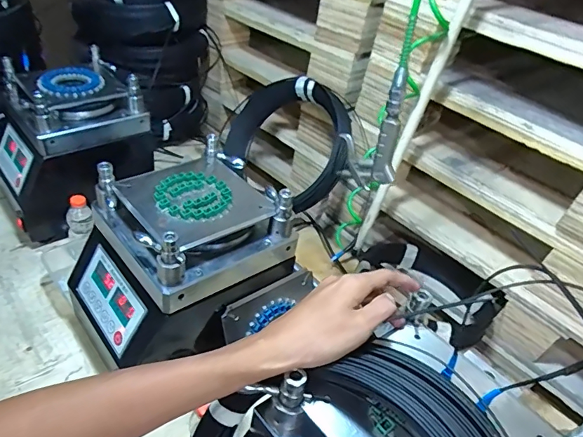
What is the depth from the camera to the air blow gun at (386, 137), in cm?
62.9
